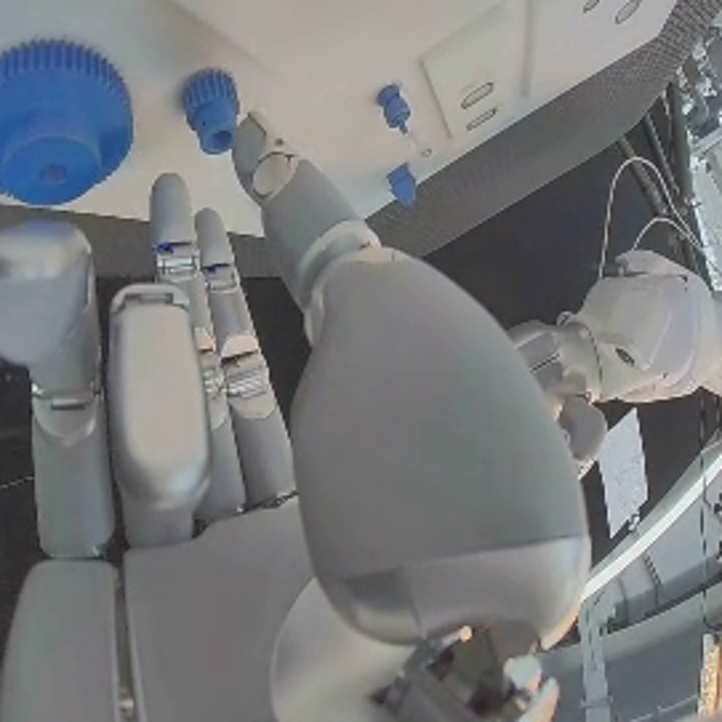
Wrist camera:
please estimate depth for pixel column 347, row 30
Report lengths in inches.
Around 4.6 in.
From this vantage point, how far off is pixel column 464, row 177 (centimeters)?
37.3 cm.
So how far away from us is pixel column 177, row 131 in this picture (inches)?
It's roughly 5.0 in from the lens.
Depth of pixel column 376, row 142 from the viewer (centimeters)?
Maybe 22.0 cm.
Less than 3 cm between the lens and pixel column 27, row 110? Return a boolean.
false
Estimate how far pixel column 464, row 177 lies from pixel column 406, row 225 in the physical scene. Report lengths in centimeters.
Roughly 10.1 cm.
